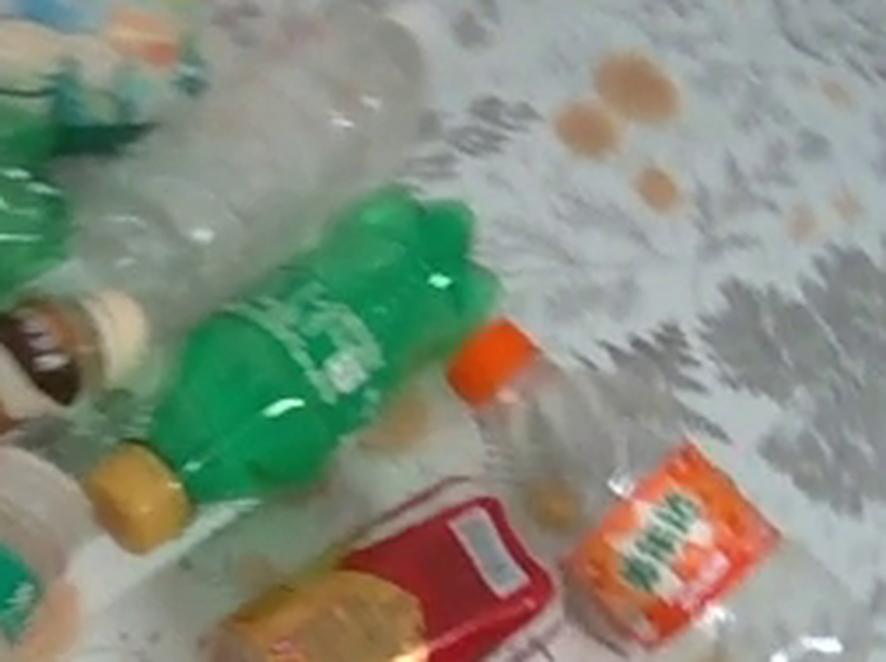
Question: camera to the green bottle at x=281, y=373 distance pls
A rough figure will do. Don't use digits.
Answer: Four hundred twelve millimetres

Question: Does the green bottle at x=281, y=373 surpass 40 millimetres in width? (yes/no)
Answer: Yes

